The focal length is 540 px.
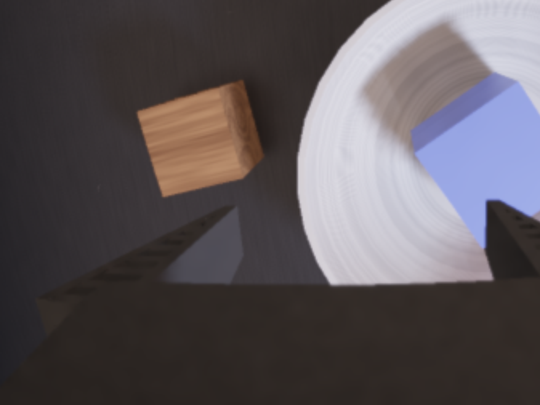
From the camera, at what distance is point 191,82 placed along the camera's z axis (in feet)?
0.919

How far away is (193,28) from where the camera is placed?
27.1cm

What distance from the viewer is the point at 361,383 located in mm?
49

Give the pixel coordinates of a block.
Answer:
(201, 138)

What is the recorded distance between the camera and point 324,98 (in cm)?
21.3

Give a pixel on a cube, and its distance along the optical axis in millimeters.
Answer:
(492, 152), 203 millimeters

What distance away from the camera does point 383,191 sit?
0.263m

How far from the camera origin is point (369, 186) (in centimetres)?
25.8
